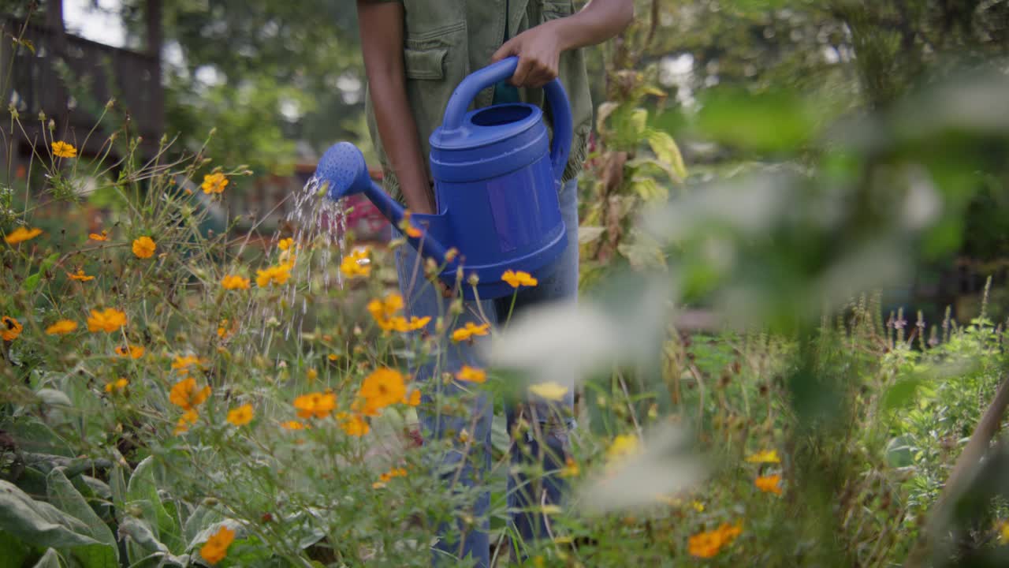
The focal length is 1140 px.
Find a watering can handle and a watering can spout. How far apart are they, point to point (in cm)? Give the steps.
Watering can handle: at (501, 75), depth ≈ 206.4 cm
Watering can spout: at (359, 181), depth ≈ 200.1 cm
Gap in the image plane ≈ 31.7 cm
Depth gap = 206.4 - 200.1 = 6.3 cm
Straight-line distance = sqrt(gap in the image plane^2 + depth gap^2) = sqrt(31.7^2 + 6.3^2) = 32.3 cm
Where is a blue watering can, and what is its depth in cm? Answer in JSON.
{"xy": [480, 186], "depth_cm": 202.6}
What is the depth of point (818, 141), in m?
0.95
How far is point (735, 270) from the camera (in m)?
0.96
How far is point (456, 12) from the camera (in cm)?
217.7
